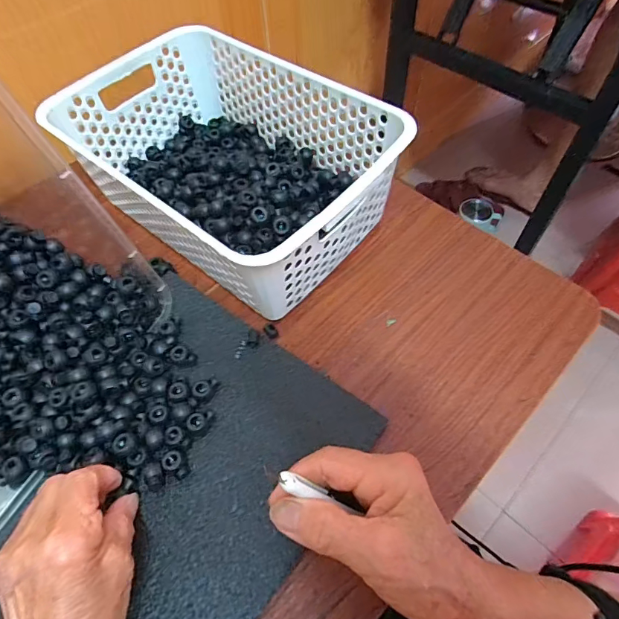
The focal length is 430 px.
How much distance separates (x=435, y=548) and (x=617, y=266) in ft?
2.626

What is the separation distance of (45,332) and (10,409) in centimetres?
6.3

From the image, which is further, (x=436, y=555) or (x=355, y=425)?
(x=355, y=425)

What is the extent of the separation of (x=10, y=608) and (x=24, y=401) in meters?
0.154

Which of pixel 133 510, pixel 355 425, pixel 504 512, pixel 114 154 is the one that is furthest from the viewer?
pixel 504 512

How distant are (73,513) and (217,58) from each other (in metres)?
0.456

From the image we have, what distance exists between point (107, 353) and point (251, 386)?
0.121m

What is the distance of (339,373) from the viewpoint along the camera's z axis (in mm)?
370

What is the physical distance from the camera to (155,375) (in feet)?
1.154

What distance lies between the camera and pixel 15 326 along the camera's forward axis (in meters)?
0.347

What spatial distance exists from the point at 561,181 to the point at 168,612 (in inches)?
27.70

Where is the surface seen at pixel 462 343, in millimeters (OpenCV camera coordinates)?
(136, 30, 381)

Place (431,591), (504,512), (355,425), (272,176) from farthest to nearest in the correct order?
(504,512)
(272,176)
(355,425)
(431,591)

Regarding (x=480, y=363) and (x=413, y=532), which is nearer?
(x=413, y=532)

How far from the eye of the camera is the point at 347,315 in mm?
398

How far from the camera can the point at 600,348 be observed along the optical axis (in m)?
0.926

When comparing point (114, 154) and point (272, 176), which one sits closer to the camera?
point (272, 176)

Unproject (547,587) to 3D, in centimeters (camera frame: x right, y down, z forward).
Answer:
(12.9, 15.0, 23.1)

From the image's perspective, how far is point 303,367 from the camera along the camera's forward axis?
1.190 feet

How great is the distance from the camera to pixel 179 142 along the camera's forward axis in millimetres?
494

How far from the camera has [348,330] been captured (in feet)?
1.282

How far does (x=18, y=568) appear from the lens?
22.1cm

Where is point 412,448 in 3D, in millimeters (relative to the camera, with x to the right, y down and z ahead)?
(81, 110, 336)
